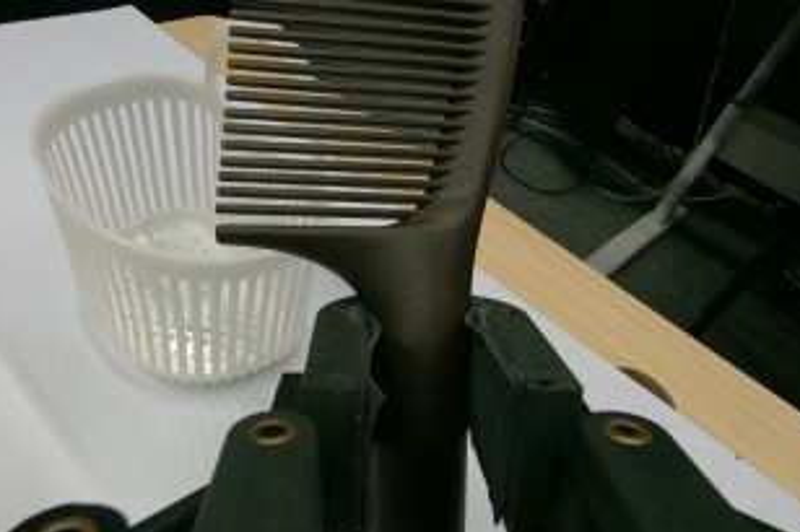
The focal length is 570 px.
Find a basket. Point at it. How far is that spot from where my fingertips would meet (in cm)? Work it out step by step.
Where the fingertips would meet: at (415, 343), depth ≈ 11.2 cm
Basket: at (193, 302), depth ≈ 21.8 cm
Forward = object depth - fingertip depth = 21.8 - 11.2 = 10.6 cm
Right of the fingertips ≈ -7.7 cm
Down from the fingertips ≈ -1.0 cm
Total distance = √(forward² + right² + down²) = √(10.6² + (-7.7)² + (-1.0)²) = 13.1 cm
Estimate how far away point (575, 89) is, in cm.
159.9
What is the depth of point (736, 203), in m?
1.577
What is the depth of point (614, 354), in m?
0.363
